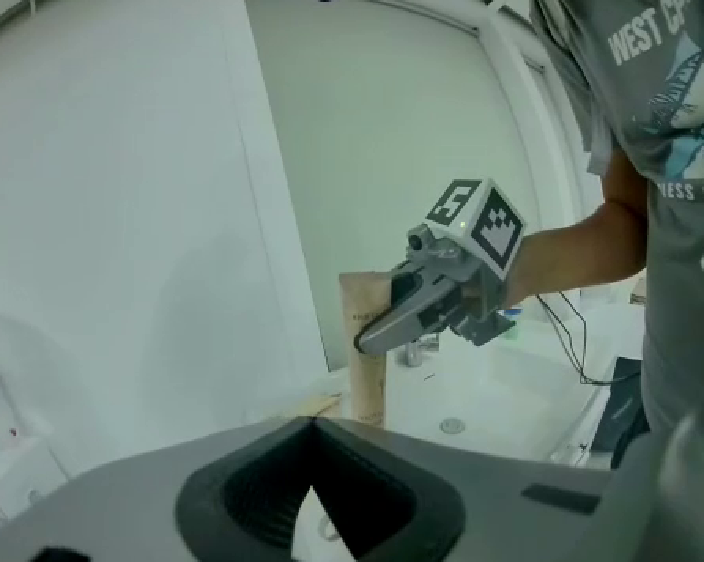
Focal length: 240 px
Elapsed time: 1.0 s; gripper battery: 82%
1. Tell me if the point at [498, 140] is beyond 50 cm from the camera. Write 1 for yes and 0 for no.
1
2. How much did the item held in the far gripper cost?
I can't tell its price from the photo.
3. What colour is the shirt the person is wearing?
Grey.
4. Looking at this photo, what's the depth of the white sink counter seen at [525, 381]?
approximately 63.5 cm
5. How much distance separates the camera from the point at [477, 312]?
approximately 22.2 cm
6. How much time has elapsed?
The elapsed time is 1.0 s.
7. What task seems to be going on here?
Handling a tube at a sink with grippers.
